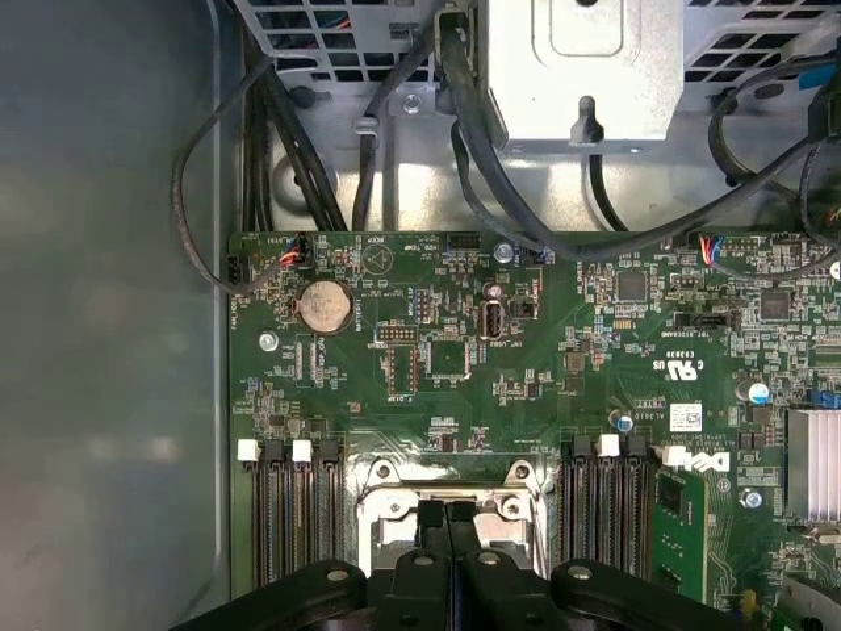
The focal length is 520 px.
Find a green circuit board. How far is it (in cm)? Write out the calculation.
Location: (430, 355)
Edges: (231, 415), (783, 428)
Apparent size = sqrt((783 - 231)^2 + (428 - 415)^2) = 552 px
Real size: about 22.4 cm
Depth = focal length * real size / apparent size = 520 * 22.4 / 552 = 21.1 cm
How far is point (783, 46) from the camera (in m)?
0.185
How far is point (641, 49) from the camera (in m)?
0.127
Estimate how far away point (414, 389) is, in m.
0.210
